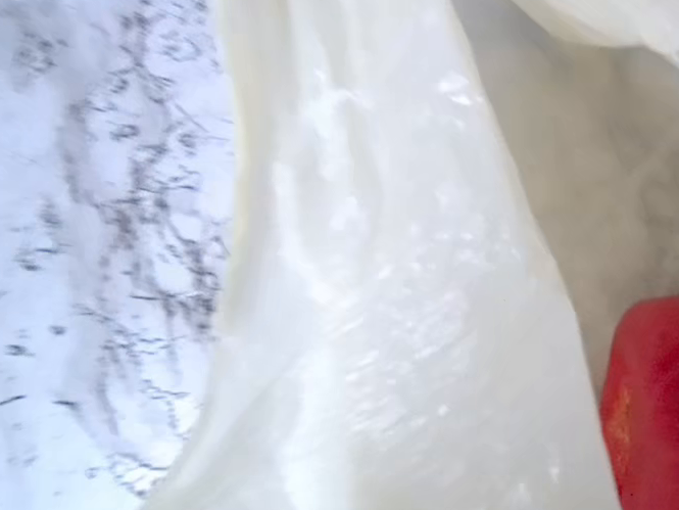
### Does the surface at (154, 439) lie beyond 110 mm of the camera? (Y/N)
Y

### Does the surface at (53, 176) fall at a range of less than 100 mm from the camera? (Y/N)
N

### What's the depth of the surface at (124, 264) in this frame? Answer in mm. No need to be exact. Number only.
267

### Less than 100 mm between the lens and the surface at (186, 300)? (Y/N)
N

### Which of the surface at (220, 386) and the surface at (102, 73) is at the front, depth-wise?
surface at (220, 386)

